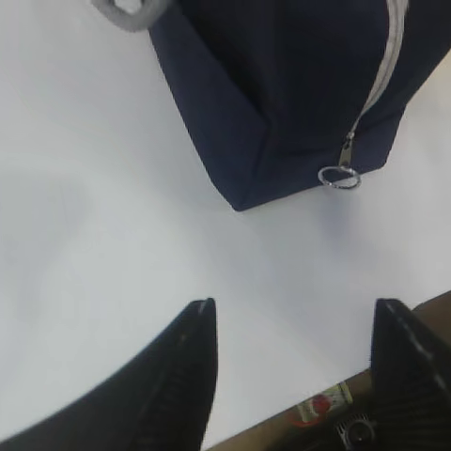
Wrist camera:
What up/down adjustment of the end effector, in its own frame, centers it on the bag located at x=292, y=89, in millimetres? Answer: up 50 mm
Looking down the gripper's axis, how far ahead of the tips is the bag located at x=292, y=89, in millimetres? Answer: ~135 mm
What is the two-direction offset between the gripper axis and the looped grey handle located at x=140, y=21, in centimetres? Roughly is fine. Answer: left 8 cm, up 8 cm
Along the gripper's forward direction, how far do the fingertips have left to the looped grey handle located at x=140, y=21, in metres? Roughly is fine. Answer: ~0.15 m
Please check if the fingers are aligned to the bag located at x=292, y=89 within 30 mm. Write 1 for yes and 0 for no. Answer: 0
